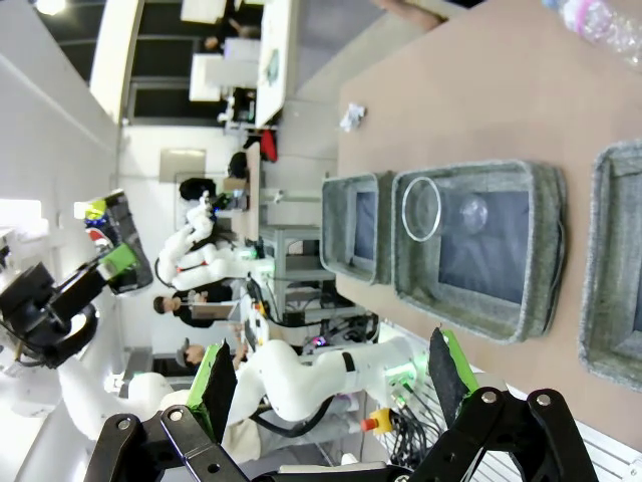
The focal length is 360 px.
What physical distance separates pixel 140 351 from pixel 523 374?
5406 millimetres

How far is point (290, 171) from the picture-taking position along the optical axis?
14.413ft

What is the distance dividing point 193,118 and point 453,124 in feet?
19.826

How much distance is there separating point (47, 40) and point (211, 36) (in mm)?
4134

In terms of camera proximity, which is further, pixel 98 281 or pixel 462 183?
pixel 462 183

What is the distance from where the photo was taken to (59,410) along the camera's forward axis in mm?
2368

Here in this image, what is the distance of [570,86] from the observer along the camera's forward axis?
1.154 ft

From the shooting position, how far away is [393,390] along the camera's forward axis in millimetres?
900

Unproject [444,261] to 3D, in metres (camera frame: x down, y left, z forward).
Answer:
(0.022, -0.216, 0.608)

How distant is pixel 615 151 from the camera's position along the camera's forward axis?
0.850 ft

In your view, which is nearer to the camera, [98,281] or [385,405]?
[98,281]

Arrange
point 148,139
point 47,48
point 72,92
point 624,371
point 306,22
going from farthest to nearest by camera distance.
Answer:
point 148,139
point 306,22
point 72,92
point 47,48
point 624,371

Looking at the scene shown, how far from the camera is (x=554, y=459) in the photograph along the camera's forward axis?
0.067m

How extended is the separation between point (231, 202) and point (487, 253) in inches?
83.62

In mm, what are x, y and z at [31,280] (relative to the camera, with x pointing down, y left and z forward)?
(35, 314, 315)

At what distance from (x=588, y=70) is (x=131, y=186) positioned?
245.74 inches

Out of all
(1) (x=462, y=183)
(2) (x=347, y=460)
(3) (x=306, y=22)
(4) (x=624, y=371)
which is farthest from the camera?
(3) (x=306, y=22)

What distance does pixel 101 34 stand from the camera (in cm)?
481.6

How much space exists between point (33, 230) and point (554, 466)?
3.074 metres

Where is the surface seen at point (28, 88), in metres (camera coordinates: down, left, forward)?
(-1.176, 2.133, 1.903)

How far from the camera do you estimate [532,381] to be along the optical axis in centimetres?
42.6

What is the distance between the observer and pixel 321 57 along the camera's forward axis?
345.3cm

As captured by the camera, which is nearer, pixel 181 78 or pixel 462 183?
pixel 462 183
